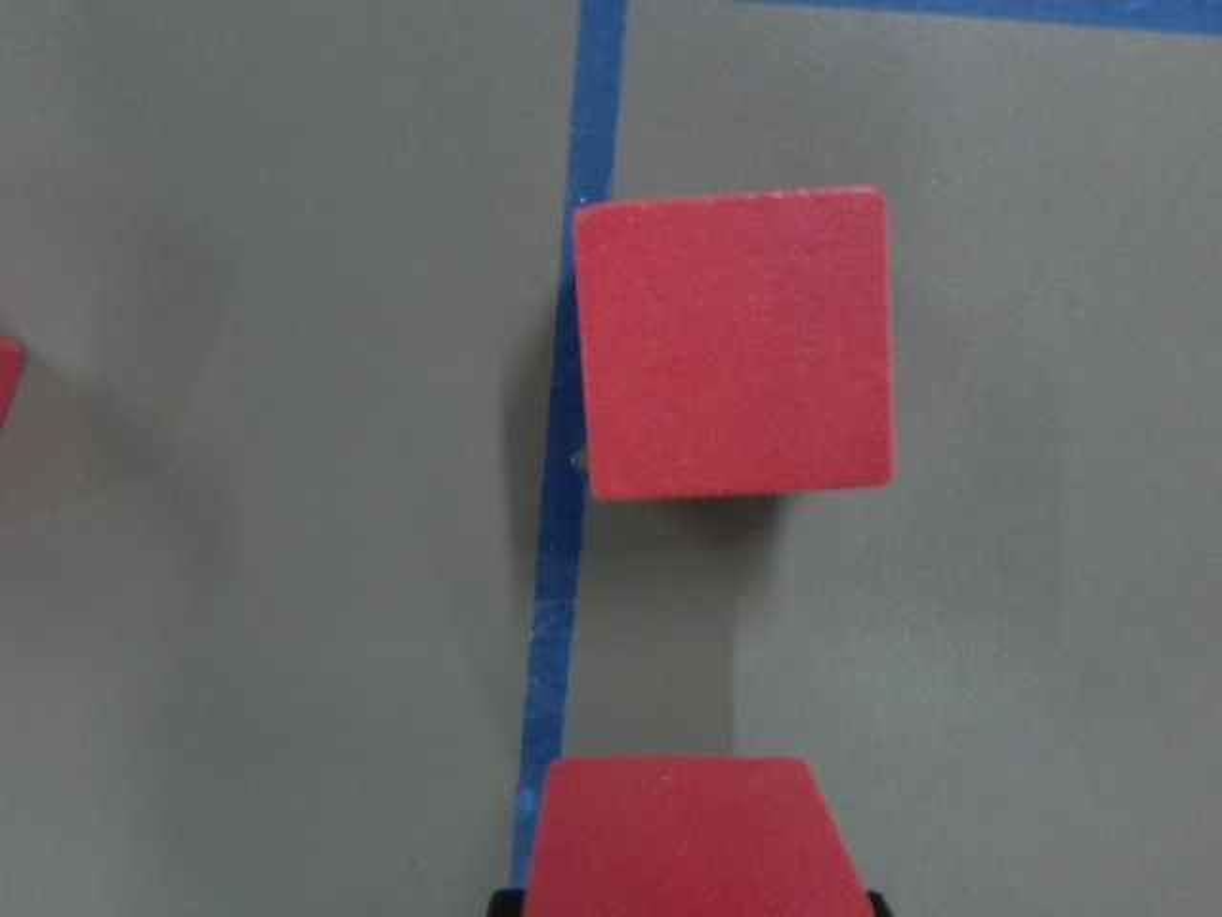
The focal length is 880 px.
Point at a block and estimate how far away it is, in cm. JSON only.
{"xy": [736, 314], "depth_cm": 14.2}
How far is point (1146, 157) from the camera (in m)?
0.185
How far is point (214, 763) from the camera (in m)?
0.211
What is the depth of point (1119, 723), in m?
0.200
